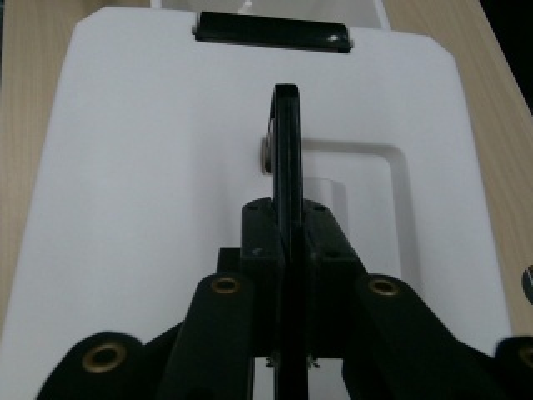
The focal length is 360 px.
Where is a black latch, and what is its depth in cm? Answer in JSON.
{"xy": [272, 30], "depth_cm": 14.8}
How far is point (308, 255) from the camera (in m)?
0.078
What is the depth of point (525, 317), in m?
0.359
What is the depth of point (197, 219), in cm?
11.4
